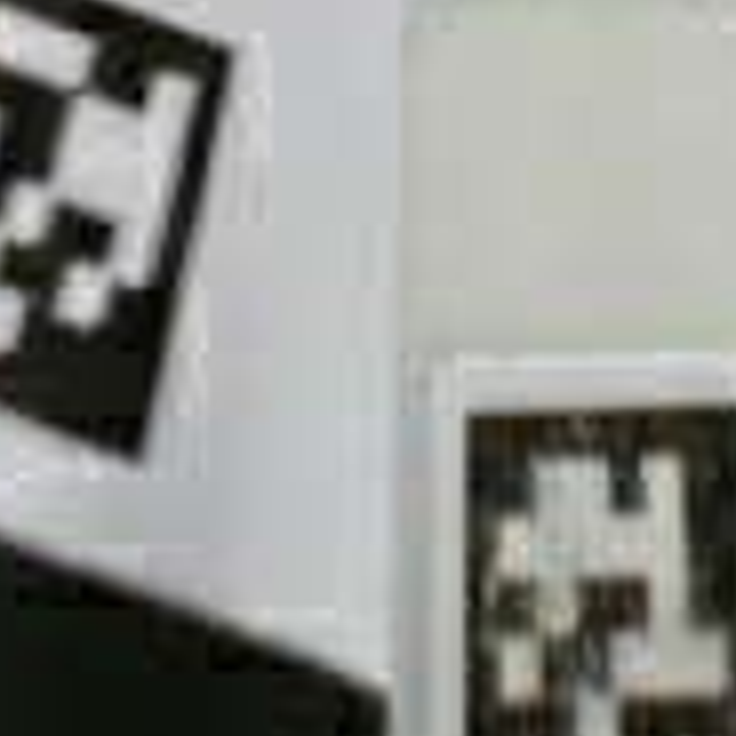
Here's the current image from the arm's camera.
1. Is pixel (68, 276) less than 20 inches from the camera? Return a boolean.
True
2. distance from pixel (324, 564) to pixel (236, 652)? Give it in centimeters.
1.5 centimeters
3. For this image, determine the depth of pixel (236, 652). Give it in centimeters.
19.8 centimeters
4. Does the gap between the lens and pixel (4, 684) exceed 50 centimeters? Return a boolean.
False
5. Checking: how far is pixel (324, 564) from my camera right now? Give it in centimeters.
20.0 centimeters
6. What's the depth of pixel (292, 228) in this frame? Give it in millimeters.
216 millimeters
